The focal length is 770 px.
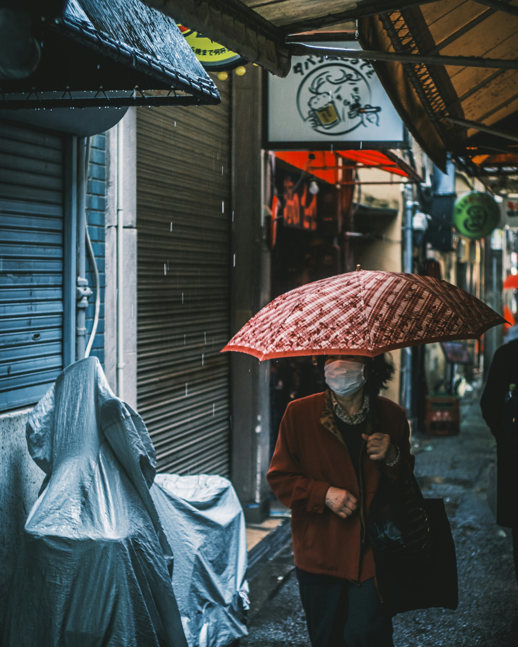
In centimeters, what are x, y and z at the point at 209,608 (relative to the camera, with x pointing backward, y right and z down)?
(-449, -29, 166)

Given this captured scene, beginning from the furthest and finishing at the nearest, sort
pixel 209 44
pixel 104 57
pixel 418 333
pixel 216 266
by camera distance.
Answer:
1. pixel 216 266
2. pixel 209 44
3. pixel 104 57
4. pixel 418 333

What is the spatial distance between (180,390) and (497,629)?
11.4 feet

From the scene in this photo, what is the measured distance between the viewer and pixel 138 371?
6.54 meters

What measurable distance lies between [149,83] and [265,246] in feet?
15.0

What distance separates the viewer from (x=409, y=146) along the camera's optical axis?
7.68 m

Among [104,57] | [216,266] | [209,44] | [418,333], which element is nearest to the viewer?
[418,333]

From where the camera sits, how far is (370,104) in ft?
25.6

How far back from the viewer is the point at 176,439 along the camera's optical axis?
23.7 feet

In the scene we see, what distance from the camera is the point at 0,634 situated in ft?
14.6

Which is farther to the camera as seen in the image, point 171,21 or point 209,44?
point 209,44

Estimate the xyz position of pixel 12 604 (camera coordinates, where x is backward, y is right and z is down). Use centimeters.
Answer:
(-377, -119, 136)

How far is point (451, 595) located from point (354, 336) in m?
1.38

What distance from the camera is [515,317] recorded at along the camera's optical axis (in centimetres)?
2890

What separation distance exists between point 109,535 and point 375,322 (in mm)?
1697

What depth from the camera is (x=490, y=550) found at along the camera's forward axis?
7.11 metres

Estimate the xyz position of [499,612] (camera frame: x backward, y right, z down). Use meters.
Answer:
(-5.63, 1.77, 2.13)

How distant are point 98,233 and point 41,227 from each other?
0.69 metres

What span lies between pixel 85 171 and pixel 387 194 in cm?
978

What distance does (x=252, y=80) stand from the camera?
8245mm

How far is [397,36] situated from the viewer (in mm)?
4335

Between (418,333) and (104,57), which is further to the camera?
(104,57)

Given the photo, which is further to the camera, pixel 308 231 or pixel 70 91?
pixel 308 231
